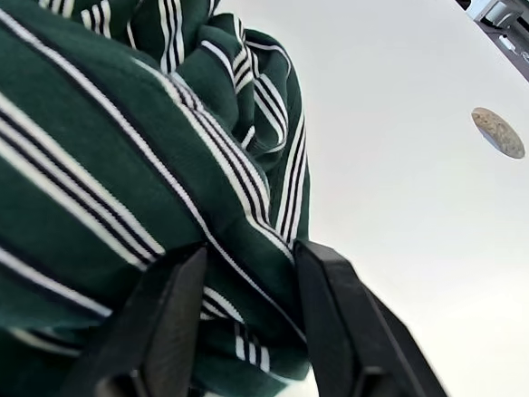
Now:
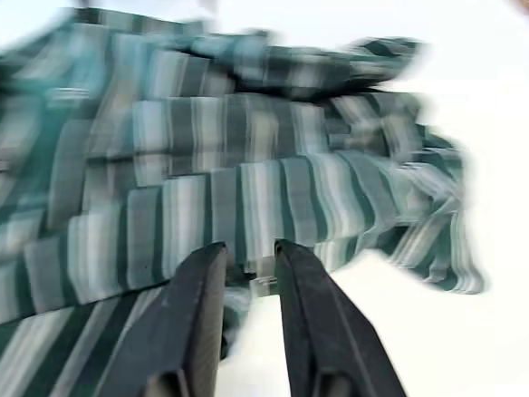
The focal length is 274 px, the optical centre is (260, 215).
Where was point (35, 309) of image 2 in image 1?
out of view
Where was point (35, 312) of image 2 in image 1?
out of view
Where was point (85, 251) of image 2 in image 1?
out of view
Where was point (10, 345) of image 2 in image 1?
out of view
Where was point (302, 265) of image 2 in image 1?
on the gripper
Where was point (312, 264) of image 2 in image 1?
on the gripper
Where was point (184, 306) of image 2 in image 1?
on the gripper
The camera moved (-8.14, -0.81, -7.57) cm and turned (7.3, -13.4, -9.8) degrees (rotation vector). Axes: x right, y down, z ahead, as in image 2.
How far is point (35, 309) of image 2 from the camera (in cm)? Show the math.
Match in image 1: out of view, so can't triangulate
Depth ≈ 12.1 cm
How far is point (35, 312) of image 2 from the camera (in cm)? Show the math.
Match in image 1: out of view, so can't triangulate
Depth ≈ 12.1 cm
